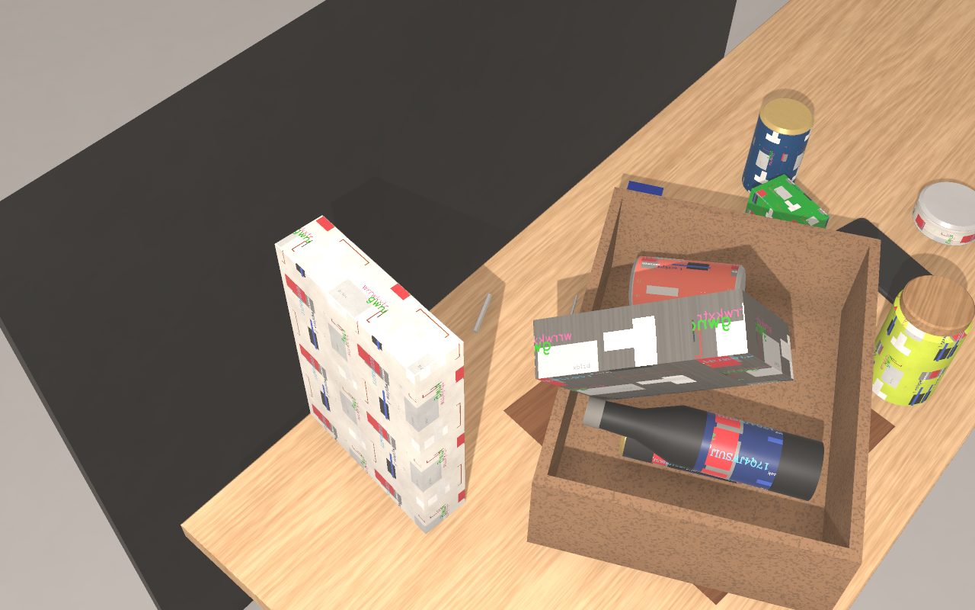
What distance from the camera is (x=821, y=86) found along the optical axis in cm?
154.2

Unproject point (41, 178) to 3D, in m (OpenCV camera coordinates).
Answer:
(-0.414, -0.118, 1.003)

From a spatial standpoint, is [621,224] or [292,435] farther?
[621,224]

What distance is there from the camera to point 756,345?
3.038ft

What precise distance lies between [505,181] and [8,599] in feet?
3.501

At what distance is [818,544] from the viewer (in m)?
0.964

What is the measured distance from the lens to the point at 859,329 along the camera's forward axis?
1.141 meters

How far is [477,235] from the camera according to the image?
171.2cm

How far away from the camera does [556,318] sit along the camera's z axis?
3.254 feet

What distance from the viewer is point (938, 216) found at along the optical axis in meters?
1.336

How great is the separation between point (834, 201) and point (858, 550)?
0.574 meters

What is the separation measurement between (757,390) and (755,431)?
0.166 metres

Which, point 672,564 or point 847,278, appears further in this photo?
point 847,278

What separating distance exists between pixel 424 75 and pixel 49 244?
52.9cm

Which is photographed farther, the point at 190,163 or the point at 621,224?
the point at 621,224

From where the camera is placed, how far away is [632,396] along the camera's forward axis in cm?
110.0

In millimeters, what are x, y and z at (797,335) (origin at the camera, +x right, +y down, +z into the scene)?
(361, 36, 1258)

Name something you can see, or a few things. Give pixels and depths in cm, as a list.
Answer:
- can (778, 142): 131.7 cm
